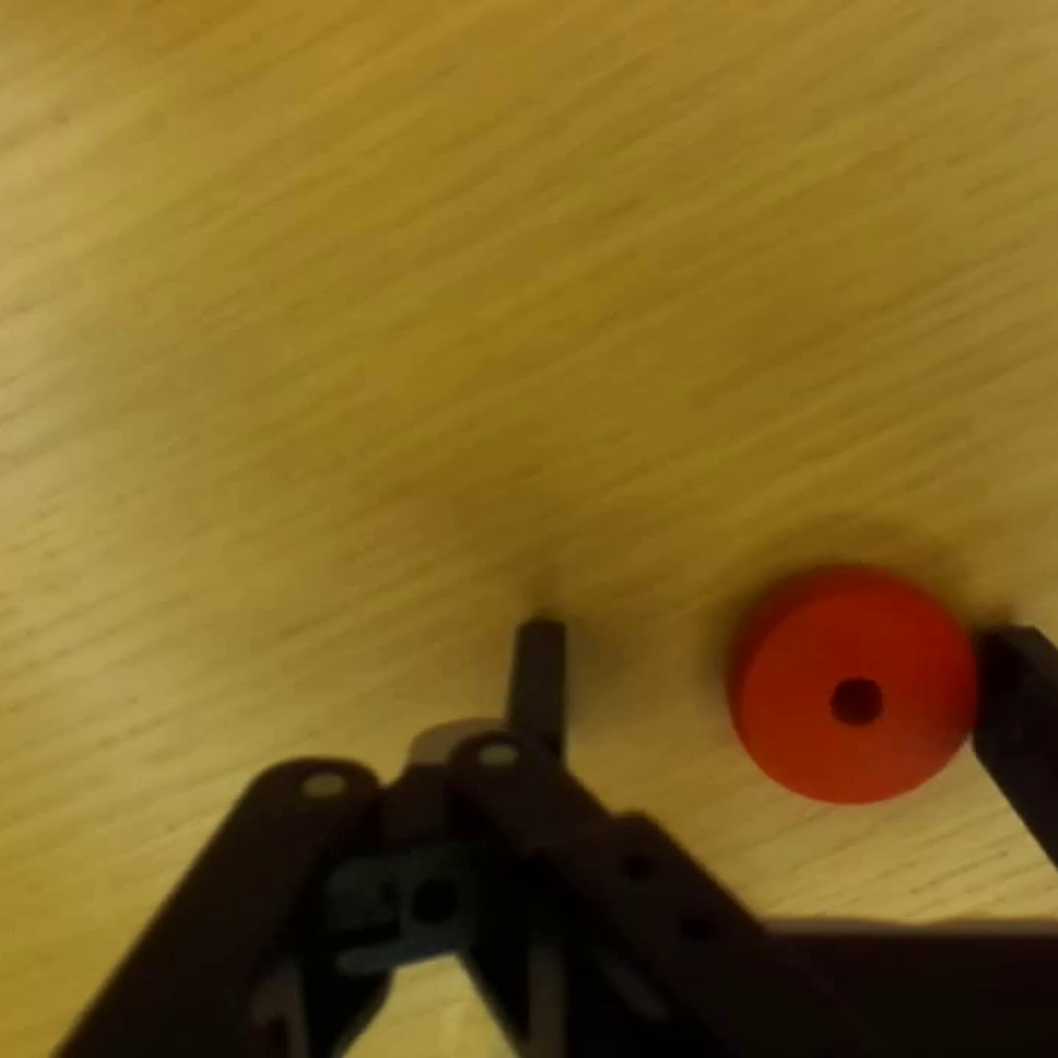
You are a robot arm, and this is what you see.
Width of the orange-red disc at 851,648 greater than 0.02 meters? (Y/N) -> Y.
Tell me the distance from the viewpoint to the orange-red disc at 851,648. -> 0.155 meters.
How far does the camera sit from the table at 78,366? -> 0.151 meters.
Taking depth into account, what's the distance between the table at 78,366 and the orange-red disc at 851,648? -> 0.116 meters.
